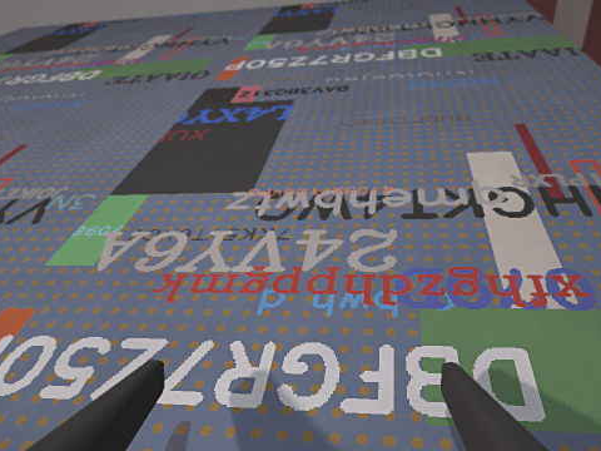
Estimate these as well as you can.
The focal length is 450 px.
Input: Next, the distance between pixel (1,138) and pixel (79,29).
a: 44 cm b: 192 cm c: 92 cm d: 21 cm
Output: a
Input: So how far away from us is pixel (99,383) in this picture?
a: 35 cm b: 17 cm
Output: b
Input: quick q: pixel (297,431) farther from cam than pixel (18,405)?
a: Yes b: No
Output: b
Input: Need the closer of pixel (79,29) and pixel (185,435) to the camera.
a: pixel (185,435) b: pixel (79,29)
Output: a
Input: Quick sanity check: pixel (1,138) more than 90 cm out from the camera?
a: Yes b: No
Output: b
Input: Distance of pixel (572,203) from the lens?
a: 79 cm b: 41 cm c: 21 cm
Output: c
